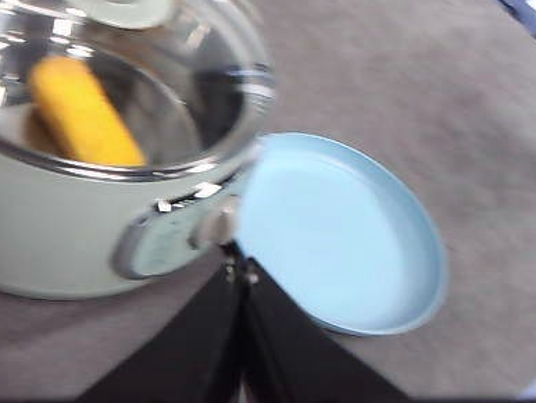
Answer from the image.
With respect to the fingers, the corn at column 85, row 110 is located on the left.
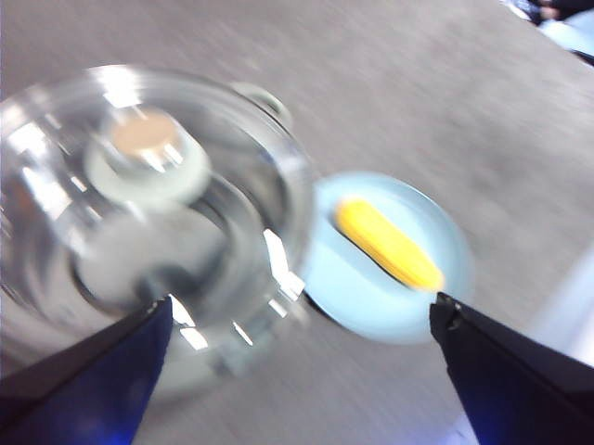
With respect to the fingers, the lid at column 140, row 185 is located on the left.
